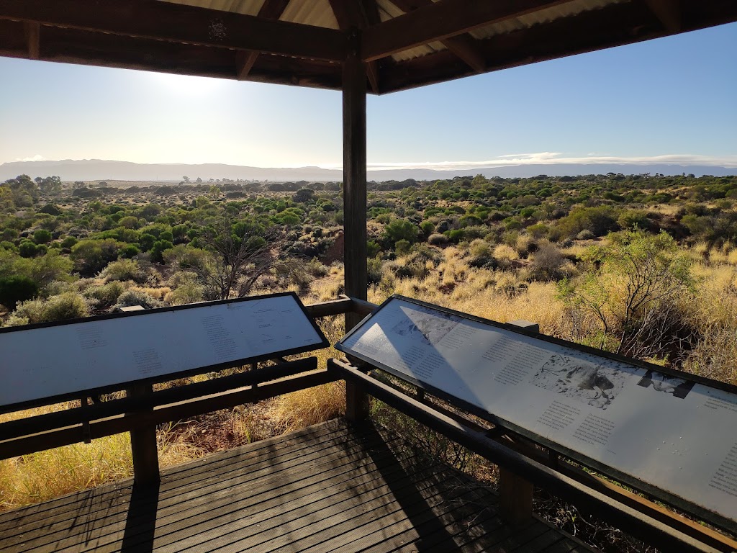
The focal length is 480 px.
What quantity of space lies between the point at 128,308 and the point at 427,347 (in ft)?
6.15

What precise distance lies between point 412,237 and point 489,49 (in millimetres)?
16094

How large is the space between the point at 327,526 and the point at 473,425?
104cm

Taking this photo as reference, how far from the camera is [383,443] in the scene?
11.7 ft

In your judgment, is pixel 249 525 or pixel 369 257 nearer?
pixel 249 525

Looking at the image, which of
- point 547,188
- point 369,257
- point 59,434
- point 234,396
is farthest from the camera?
point 547,188

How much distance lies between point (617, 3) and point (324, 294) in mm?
10307

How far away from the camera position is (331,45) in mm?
3502

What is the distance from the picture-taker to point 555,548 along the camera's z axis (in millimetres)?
2488

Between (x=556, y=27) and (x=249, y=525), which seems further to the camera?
(x=556, y=27)

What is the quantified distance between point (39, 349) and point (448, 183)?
196ft

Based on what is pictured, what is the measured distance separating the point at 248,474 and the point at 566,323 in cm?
547

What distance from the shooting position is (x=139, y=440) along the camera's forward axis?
2986 millimetres

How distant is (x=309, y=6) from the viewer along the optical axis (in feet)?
13.3

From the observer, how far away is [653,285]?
7.29 m

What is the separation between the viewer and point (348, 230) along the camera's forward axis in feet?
12.4

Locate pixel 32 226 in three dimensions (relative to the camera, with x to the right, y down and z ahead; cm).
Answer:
(-1761, -262, 2538)

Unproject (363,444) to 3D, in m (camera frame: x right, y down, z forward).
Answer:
(-0.03, 1.23, 3.55)

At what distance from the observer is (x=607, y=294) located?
737 cm

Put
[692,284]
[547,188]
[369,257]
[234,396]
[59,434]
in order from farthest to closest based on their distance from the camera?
[547,188]
[369,257]
[692,284]
[234,396]
[59,434]

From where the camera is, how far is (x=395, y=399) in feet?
8.57

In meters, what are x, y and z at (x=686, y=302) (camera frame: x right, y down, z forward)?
(4.80, 0.40, 7.31)

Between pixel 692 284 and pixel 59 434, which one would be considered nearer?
pixel 59 434
